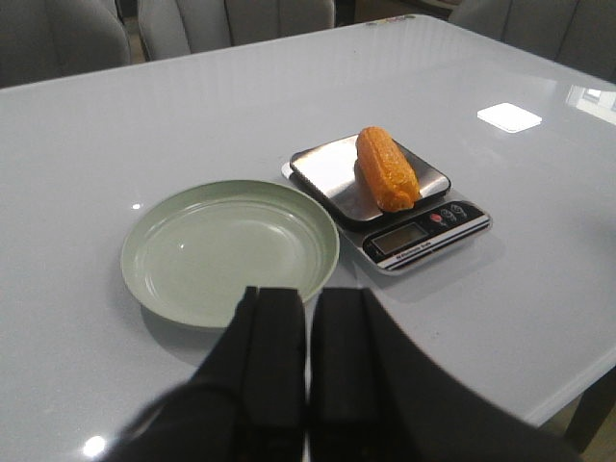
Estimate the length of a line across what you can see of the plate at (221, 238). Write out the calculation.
True size ~ 19.2 cm
Opposite edges: (126, 282), (330, 219)
Apparent size = sqrt((330 - 126)**2 + (282 - 219)**2) = 214 px
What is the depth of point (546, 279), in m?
0.45
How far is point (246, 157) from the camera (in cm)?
60.7
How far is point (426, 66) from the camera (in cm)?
85.3
